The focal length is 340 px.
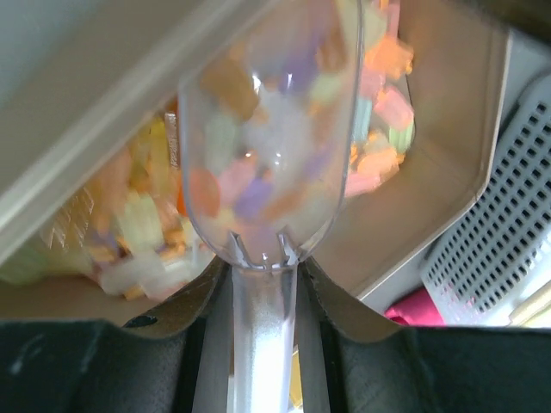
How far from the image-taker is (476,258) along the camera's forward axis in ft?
1.096

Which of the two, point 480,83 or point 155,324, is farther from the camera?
point 480,83

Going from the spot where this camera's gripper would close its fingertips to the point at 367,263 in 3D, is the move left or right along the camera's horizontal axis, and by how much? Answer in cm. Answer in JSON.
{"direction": "right", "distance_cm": 6.0}

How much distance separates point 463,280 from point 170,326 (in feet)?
1.210

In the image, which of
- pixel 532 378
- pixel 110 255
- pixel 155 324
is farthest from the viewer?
pixel 110 255

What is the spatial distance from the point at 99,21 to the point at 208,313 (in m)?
0.092

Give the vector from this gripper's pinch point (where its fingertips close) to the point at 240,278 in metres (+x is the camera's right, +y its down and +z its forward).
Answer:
(-0.010, 0.006, -0.021)

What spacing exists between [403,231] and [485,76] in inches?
3.82

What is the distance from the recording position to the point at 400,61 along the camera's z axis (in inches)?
6.75

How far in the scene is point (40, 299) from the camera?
15.1 cm

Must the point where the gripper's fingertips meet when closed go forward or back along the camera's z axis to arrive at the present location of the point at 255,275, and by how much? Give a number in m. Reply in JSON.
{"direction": "back", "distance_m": 0.020}

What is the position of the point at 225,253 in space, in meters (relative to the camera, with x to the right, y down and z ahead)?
(-0.019, 0.017, 0.132)

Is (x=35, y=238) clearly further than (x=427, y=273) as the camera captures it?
No

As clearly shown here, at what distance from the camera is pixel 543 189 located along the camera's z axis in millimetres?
257

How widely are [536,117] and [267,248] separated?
0.837ft

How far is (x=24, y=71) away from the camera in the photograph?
0.099m

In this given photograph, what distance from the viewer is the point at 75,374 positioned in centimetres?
3.2

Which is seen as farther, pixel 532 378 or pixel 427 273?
pixel 427 273

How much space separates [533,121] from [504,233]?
9.8 centimetres

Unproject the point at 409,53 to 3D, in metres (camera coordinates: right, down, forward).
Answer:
(0.068, -0.079, 0.170)

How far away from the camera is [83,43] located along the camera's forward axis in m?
0.102

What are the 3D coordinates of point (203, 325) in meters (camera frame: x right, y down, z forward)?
(-0.015, 0.025, 0.071)

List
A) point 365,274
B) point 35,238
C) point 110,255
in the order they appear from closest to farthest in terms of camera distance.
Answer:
point 35,238 → point 110,255 → point 365,274

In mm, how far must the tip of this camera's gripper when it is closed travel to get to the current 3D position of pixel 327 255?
84

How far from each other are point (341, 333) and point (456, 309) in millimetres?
379

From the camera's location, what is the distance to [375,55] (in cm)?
16.0

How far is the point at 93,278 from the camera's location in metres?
0.166
